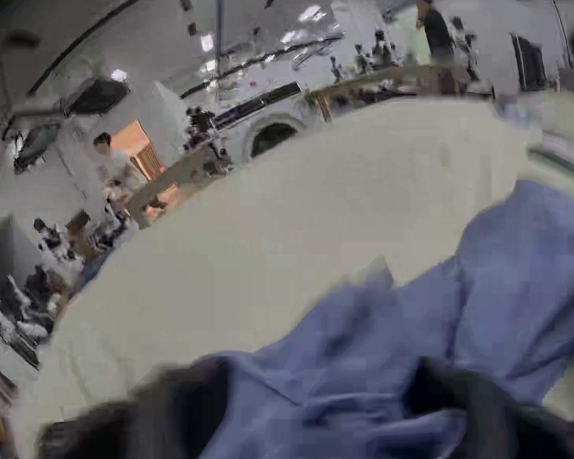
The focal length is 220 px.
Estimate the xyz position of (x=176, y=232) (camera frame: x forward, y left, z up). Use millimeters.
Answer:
(542, 286, -2)

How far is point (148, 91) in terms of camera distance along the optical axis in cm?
444.0

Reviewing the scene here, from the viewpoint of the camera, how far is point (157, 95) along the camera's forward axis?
15.010 ft

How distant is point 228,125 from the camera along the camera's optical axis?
4.063 ft

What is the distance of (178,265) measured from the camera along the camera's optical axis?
0.38m

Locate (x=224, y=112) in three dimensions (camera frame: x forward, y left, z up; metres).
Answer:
(1.194, 0.377, 0.689)

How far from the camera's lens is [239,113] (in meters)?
1.22

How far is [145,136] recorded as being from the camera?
495.4 cm

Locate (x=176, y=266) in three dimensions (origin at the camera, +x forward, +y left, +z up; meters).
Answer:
(0.384, 0.208, -0.062)

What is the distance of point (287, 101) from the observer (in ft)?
4.17

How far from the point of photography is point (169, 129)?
508.6cm

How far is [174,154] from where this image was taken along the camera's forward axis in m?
5.41

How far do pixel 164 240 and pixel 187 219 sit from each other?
0.08 metres
